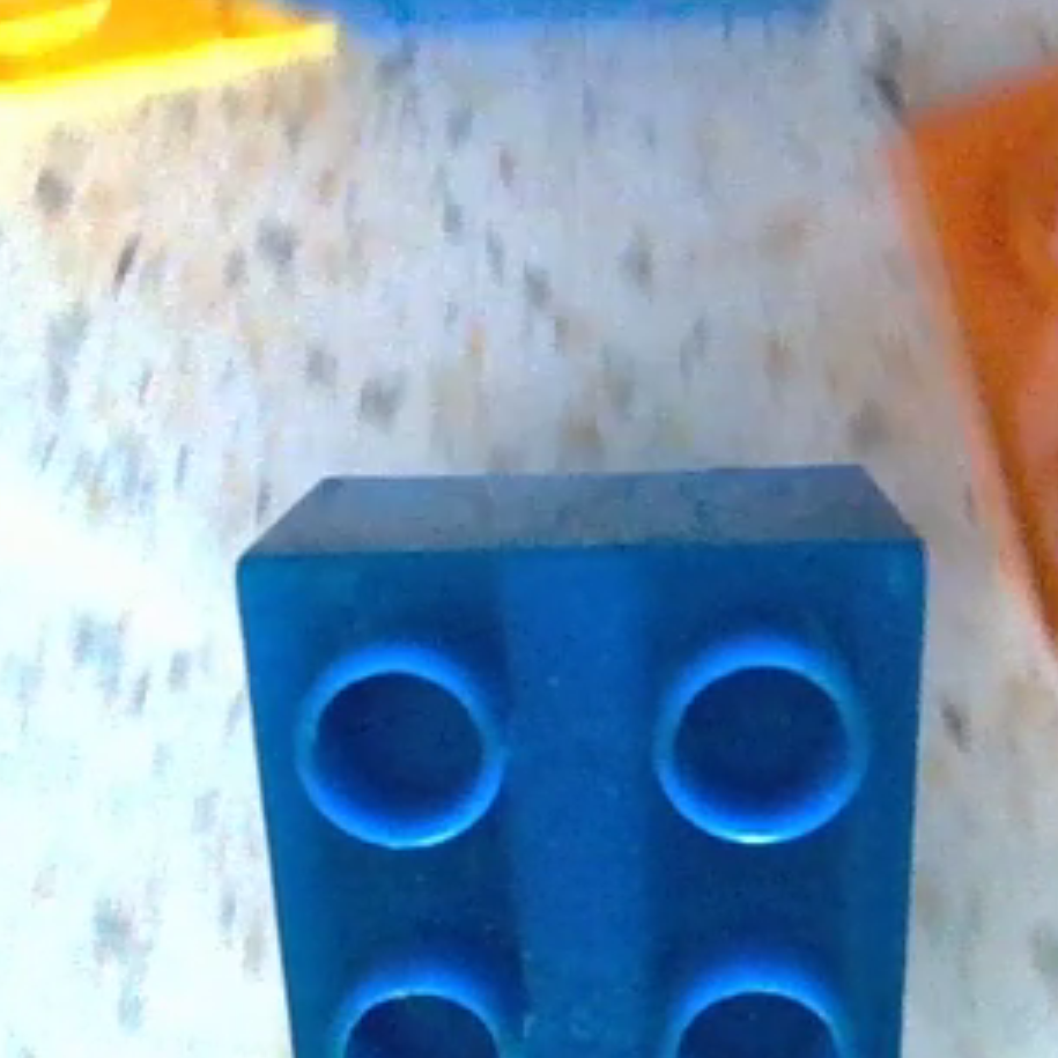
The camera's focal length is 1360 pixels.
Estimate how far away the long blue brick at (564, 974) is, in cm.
6.9
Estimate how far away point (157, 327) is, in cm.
9.7
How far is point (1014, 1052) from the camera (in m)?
0.11
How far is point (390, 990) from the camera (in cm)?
6.8
